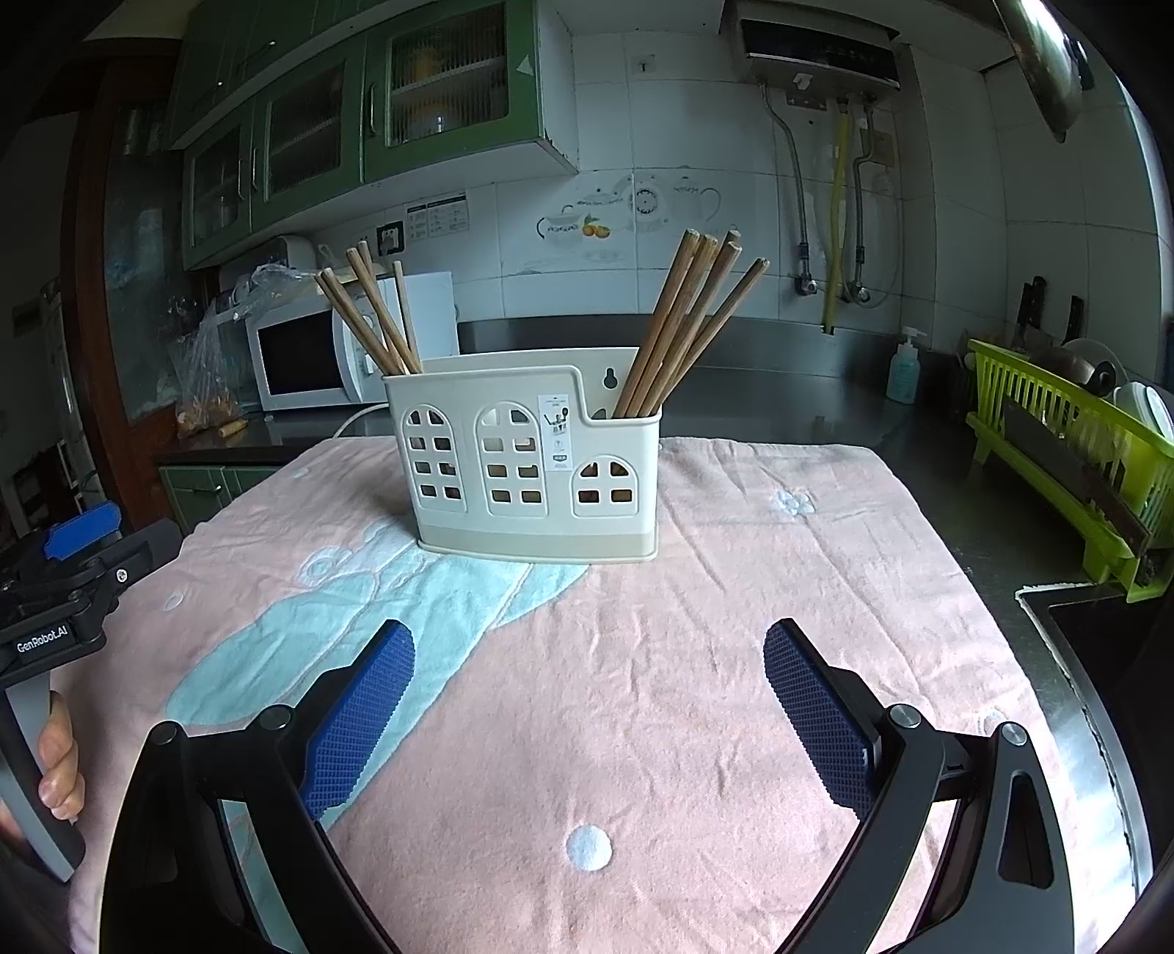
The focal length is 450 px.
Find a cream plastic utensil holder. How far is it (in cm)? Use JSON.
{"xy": [519, 465], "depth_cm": 30.2}
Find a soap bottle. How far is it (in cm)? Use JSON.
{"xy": [902, 369], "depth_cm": 74.3}
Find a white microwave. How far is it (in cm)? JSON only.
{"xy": [307, 359], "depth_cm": 80.2}
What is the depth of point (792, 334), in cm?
92.3
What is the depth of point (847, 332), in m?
0.886
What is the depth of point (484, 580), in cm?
31.8
